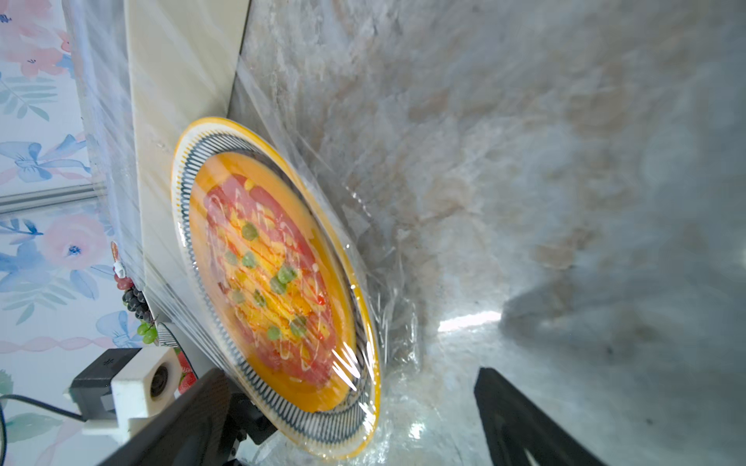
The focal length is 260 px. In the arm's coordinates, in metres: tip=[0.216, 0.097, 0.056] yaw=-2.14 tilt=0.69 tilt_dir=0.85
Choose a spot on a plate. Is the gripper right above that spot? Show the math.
Plate: pixel (270, 270)
Spot straight below the gripper: (419, 314)
Offset right in the picture ≈ -0.099 m
Offset up in the picture ≈ -0.004 m
Picture right, in the arm's axes = (cos(yaw), sin(yaw)) = (cos(-2.14), sin(-2.14)) = (-0.539, -0.842)
Picture up, in the arm's axes = (-sin(yaw), cos(yaw)) = (0.842, -0.539)
Move = offset right · picture right + offset up · picture up = -0.099 · (-0.539, -0.842) + (-0.004) · (0.842, -0.539) = (0.050, 0.086) m
Target = tip + move = (0.216, 0.097) + (0.050, 0.086) = (0.266, 0.183) m
Length of the move = √(0.050² + 0.086²) = 0.099 m
Lined up (within 0.02 m)? 0.099 ≥ 0.02, so no
